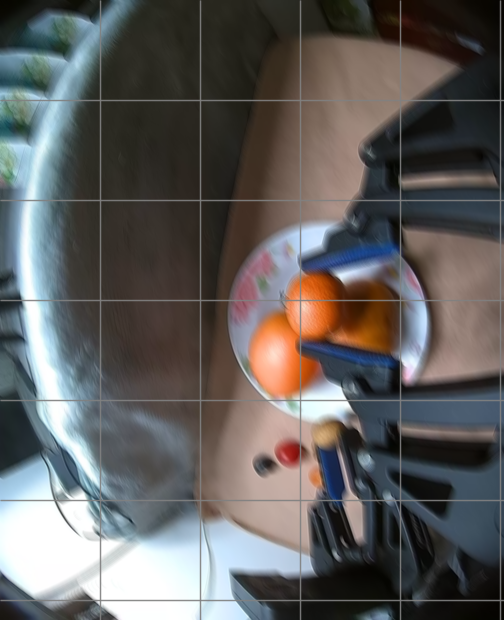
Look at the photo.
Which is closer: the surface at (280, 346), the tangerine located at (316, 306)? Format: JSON {"answer": "tangerine located at (316, 306)"}
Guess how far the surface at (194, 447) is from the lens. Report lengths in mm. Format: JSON {"answer_mm": 272}
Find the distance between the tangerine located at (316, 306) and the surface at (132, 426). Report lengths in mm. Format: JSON {"answer_mm": 183}
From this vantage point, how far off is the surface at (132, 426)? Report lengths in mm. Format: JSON {"answer_mm": 176}
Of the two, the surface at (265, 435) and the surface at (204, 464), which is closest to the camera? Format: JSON {"answer": "surface at (265, 435)"}
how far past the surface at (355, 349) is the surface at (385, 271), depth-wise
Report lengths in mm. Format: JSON {"answer_mm": 74}
